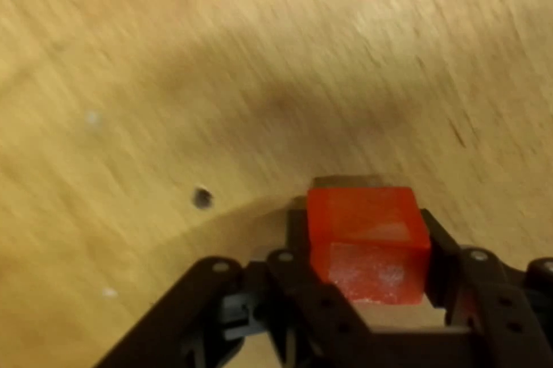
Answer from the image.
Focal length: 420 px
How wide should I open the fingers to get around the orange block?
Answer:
~40 millimeters
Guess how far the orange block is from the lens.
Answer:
~140 millimeters
